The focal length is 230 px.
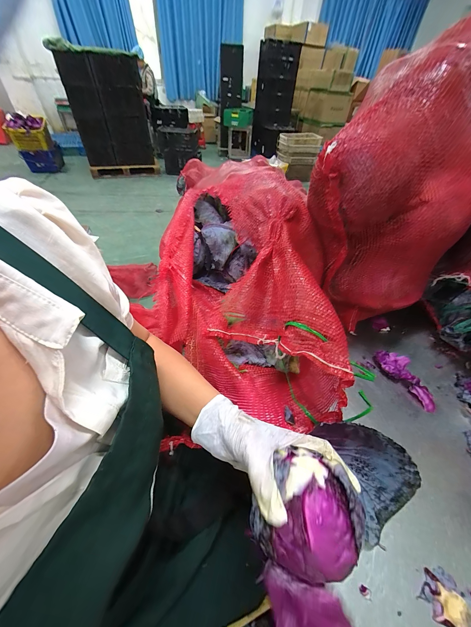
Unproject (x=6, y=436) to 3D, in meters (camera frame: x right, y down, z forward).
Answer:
(-0.147, 0.079, 0.153)

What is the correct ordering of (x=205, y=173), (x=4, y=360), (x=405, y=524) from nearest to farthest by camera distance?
(x=4, y=360) < (x=405, y=524) < (x=205, y=173)

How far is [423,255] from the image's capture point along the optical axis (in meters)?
0.36

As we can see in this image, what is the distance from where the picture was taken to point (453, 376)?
46.9 cm

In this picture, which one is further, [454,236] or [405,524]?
[454,236]

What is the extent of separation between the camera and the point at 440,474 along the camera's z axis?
351 mm

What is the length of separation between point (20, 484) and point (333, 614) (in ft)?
0.89

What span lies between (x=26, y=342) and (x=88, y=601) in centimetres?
19.2

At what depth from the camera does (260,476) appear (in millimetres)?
217

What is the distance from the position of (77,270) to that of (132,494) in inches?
8.58

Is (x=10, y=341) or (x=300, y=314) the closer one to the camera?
(x=10, y=341)

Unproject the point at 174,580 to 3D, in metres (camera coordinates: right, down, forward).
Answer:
(-0.082, 0.359, 0.321)

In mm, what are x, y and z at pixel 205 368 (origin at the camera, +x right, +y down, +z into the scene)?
(-53, 98, 416)

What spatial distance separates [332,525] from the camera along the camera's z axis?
19.3 centimetres

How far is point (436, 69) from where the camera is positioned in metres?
0.28

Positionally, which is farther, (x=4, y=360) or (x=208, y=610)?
(x=208, y=610)

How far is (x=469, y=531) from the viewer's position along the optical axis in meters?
0.31

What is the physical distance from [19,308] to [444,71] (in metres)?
0.51

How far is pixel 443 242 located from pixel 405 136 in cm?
16.8

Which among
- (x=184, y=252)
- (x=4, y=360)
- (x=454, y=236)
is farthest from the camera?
(x=184, y=252)

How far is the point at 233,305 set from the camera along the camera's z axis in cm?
41.4

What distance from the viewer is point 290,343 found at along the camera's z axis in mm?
350

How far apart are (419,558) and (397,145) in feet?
1.68
